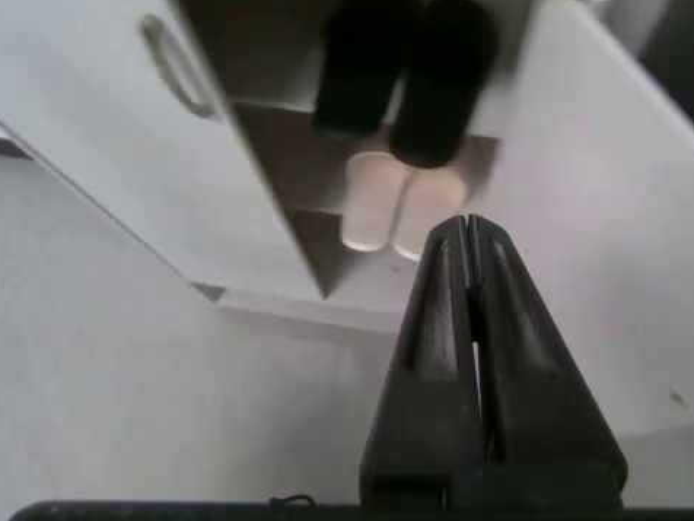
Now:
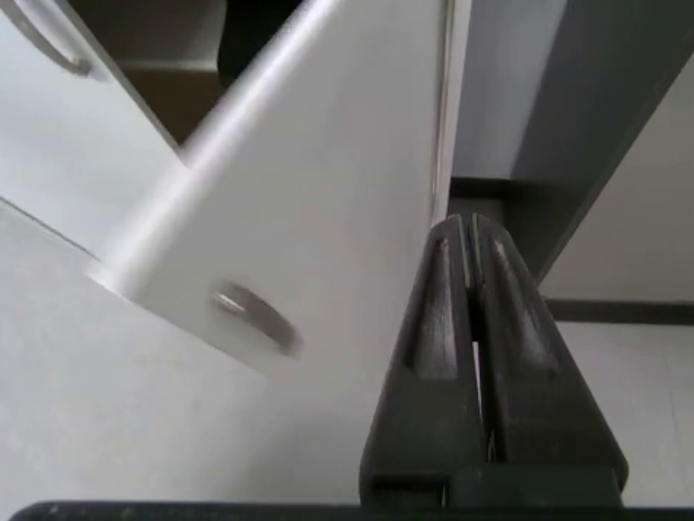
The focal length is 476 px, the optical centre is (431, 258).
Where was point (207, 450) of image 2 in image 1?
[239, 447]
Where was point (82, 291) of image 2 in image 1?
[137, 281]
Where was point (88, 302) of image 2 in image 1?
[142, 293]
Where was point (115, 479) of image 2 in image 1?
[151, 464]
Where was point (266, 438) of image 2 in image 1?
[294, 443]
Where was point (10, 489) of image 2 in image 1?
[56, 461]
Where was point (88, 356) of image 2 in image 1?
[137, 344]
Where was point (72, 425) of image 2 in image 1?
[116, 407]
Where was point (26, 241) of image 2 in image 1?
[93, 229]
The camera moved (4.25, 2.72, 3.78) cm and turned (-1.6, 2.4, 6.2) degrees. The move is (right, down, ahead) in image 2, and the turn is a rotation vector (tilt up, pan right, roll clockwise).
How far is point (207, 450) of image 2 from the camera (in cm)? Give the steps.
In image 1: (239, 447)
Lens distortion: small
Corrected for the turn = (239, 447) rotated by (1.6, -2.4, -6.2) degrees = (239, 456)
Parallax in x = 239 − 207 = 32 px
Pixels from centre = 239 − 431 = -192 px
Depth = (focal length × move right − pixels from centre × move ahead) / parallax = (476 × 4.25 − (-192) × 3.78) / 32 = (2023 − (-725.76)) / 32 = 2748.76 / 32 = 85.9 cm
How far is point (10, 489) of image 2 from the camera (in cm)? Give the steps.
In image 1: (56, 461)
Lens distortion: small
Corrected for the turn = (56, 461) rotated by (1.6, -2.4, -6.2) degrees = (52, 493)
Parallax in x = 52 − 10 = 42 px
Pixels from centre = 52 − 431 = -379 px
Depth = (focal length × move right − pixels from centre × move ahead) / parallax = (476 × 4.25 − (-379) × 3.78) / 42 = (2023 − (-1432.62)) / 42 = 3455.62 / 42 = 82.3 cm
